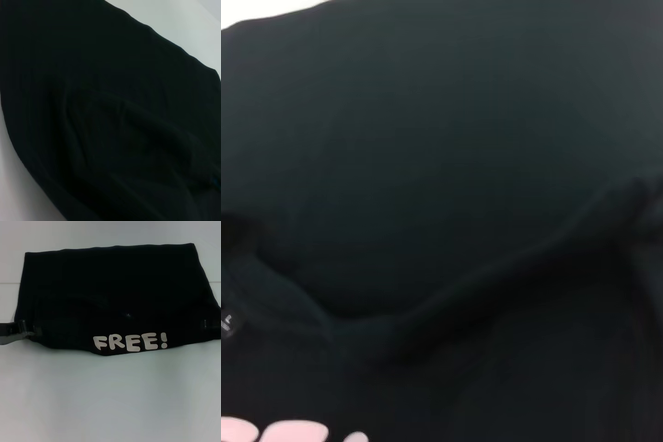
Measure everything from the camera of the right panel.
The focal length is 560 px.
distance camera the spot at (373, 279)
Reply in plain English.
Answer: The spot at (373, 279) is at a depth of 30.7 centimeters.
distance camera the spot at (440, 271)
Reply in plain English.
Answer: The spot at (440, 271) is at a depth of 29.4 centimeters.
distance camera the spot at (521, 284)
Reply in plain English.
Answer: The spot at (521, 284) is at a depth of 26.2 centimeters.
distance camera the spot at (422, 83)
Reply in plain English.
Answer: The spot at (422, 83) is at a depth of 39.8 centimeters.
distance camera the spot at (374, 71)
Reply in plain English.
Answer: The spot at (374, 71) is at a depth of 42.8 centimeters.
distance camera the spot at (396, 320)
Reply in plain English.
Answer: The spot at (396, 320) is at a depth of 27.1 centimeters.
